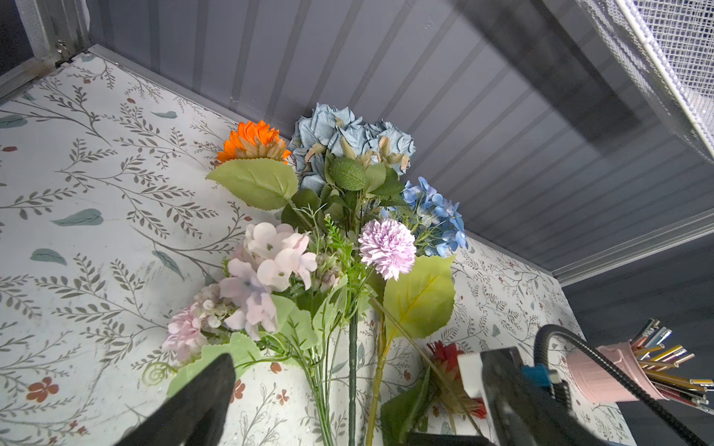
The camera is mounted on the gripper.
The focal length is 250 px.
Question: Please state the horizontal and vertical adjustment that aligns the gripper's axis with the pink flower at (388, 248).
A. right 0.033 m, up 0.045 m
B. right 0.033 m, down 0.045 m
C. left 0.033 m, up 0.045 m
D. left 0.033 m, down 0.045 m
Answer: B

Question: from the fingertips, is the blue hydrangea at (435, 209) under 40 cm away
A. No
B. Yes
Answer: B

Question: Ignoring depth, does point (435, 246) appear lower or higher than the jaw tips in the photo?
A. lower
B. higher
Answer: B

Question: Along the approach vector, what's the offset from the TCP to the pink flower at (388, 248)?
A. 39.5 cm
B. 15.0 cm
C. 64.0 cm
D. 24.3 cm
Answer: B

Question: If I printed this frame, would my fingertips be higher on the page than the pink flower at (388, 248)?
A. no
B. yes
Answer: A

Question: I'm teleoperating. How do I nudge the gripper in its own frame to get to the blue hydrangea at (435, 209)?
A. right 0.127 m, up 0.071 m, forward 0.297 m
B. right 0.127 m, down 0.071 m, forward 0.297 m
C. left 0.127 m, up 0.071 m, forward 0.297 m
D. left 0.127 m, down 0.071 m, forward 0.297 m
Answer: B

